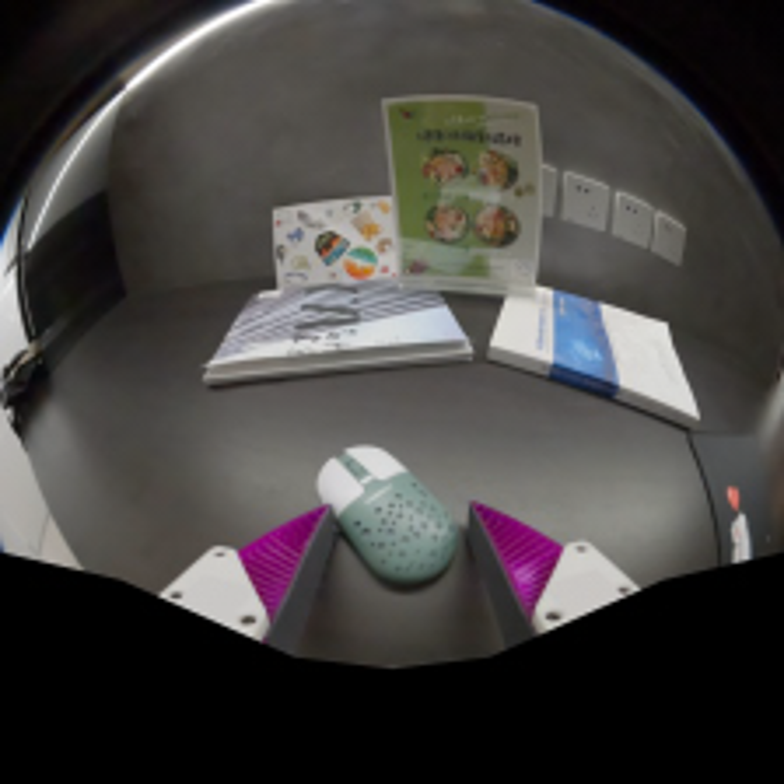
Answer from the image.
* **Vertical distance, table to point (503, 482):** 0.0 in
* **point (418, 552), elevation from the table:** 1.0 in
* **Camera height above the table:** 7.7 in
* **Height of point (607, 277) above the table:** 2.7 in
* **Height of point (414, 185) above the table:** 6.9 in
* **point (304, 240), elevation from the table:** 3.5 in
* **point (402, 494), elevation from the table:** 1.3 in
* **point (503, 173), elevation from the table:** 8.2 in
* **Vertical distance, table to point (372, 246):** 2.7 in
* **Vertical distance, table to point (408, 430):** 0.0 in
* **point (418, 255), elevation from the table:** 2.6 in
